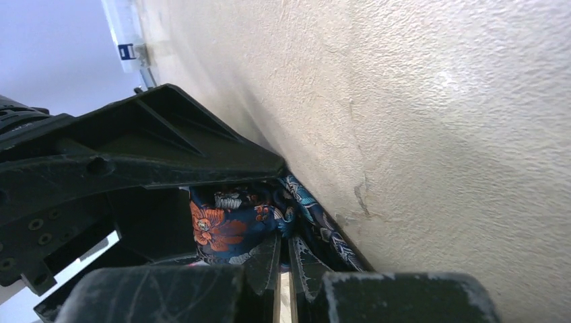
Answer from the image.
Question: Which is the far one, the point at (173, 106) or the point at (107, 43)?
Answer: point at (107, 43)

Question: Which has the lower depth value, the point at (135, 64) or the point at (126, 213)?
Answer: point at (126, 213)

Question: How far from the point at (265, 237) is the point at (126, 213)? (in mm) No need to be exact.
Answer: 90

Question: What distance separates the point at (126, 70) from the camera? (in mm) No need to be exact.
Answer: 534

